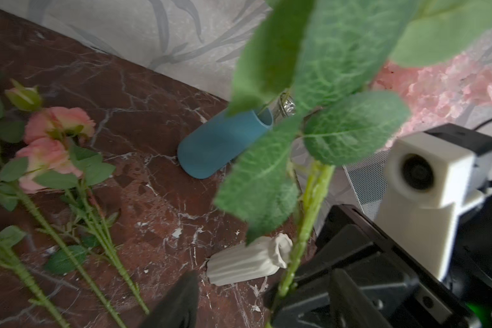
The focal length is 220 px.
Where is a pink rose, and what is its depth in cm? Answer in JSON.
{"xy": [54, 122], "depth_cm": 28.9}
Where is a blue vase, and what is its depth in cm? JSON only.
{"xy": [221, 139], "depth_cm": 41.3}
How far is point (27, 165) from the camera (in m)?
0.260
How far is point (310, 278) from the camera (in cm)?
12.4
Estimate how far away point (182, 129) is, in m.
0.525
